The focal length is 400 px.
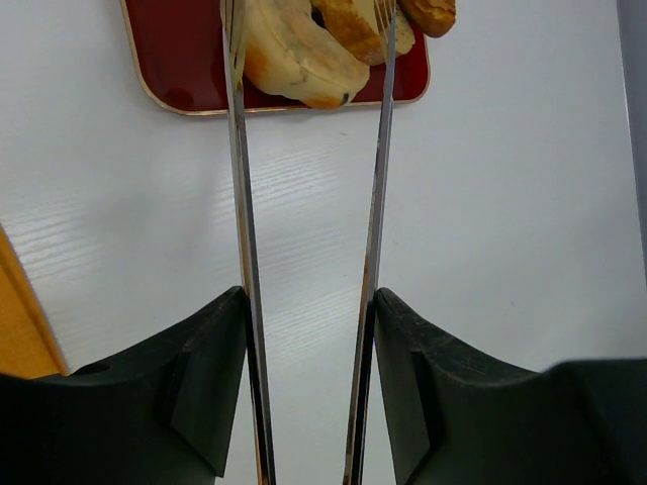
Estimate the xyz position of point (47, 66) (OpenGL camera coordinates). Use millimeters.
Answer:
(-165, 108, -231)

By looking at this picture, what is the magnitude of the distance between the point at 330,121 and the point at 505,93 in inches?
8.64

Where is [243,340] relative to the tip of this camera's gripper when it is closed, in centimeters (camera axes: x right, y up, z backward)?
(-1.6, -0.8, 4.7)

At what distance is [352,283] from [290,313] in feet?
0.198

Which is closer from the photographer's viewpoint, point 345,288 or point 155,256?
point 155,256

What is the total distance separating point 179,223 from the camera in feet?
0.884

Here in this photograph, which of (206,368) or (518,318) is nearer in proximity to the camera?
(206,368)

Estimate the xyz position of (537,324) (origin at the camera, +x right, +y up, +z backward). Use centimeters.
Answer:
(24.6, -8.9, -45.7)

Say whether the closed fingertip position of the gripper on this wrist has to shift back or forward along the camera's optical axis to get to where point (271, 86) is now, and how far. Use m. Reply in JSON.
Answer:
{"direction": "forward", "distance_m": 0.102}

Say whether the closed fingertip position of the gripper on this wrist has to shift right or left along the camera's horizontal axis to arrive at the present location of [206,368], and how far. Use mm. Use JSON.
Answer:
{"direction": "left", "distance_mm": 17}

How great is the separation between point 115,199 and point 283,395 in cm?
18.8

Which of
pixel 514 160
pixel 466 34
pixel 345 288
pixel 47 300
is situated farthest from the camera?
pixel 514 160

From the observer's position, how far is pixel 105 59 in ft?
0.803

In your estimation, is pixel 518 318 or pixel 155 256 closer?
pixel 155 256

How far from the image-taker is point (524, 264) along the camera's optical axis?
0.442 meters

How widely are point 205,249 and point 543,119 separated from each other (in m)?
0.402

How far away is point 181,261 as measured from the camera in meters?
0.271

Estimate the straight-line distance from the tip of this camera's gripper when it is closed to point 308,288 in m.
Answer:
0.169

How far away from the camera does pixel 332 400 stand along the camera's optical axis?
331 millimetres

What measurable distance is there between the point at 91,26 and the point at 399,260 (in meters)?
0.283

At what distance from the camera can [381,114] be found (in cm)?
33.3

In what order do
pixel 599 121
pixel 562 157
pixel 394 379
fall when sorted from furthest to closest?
pixel 599 121 → pixel 562 157 → pixel 394 379

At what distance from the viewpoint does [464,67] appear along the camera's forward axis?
1.270 ft

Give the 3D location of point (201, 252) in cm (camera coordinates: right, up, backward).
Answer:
(-8.7, -0.3, -27.7)

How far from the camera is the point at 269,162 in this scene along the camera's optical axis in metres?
0.297

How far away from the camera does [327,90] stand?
259mm
